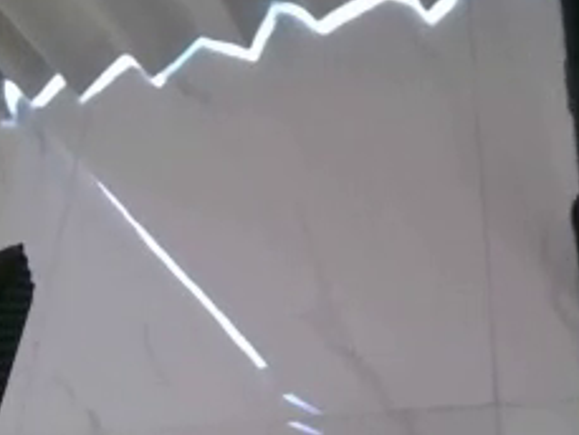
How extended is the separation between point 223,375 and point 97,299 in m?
0.283

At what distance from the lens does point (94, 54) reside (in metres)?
1.585

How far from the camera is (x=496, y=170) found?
1268 millimetres

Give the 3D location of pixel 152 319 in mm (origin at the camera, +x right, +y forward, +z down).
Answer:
(-222, 1317, 168)

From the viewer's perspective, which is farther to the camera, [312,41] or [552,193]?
[312,41]

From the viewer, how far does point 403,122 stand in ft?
4.468

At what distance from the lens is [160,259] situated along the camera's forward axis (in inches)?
53.97

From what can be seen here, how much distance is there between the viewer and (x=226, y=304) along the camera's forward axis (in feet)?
4.236

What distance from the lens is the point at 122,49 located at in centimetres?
156.8

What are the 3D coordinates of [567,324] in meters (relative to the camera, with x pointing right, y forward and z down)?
(0.376, 1.111, 0.148)

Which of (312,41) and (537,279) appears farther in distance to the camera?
(312,41)

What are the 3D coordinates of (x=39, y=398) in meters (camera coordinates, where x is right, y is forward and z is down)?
(-0.410, 1.312, 0.297)

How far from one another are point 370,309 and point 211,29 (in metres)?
0.627

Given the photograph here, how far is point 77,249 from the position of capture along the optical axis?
143.8cm

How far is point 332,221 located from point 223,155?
25.3cm

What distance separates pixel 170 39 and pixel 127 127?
181mm

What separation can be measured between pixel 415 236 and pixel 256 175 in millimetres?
304

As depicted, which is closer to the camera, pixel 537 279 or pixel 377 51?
pixel 537 279

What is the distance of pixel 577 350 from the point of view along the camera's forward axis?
42.81 inches

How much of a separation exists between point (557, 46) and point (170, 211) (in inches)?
27.18

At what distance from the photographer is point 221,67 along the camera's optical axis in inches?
60.60
